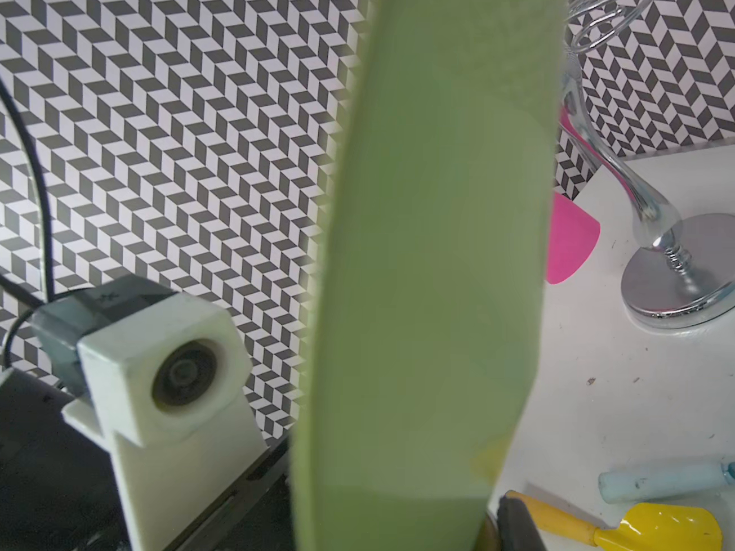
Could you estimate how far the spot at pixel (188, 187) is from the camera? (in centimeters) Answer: approximately 66.0cm
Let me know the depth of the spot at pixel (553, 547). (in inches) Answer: approximately 12.6in
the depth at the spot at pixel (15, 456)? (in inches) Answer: approximately 6.5in
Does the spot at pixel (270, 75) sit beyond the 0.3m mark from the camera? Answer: yes
